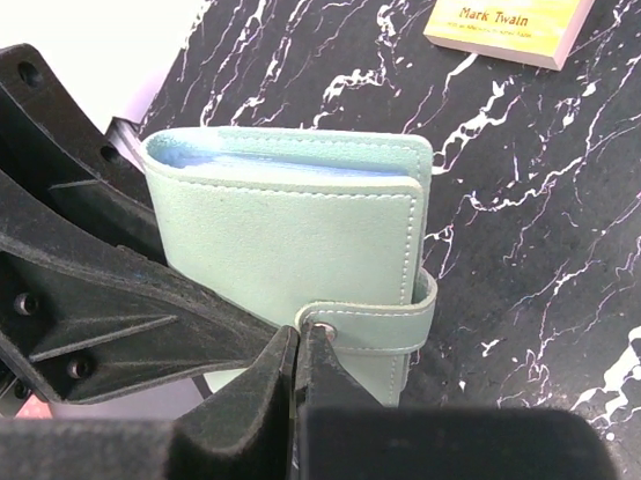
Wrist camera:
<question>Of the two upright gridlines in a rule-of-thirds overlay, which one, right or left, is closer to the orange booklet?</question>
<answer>right</answer>
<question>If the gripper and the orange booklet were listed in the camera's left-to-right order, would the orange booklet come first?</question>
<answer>no</answer>
